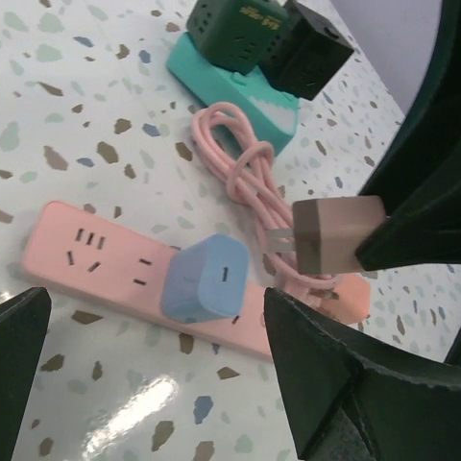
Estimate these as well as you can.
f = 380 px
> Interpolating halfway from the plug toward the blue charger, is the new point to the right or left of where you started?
Left
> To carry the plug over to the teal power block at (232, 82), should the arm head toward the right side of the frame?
No
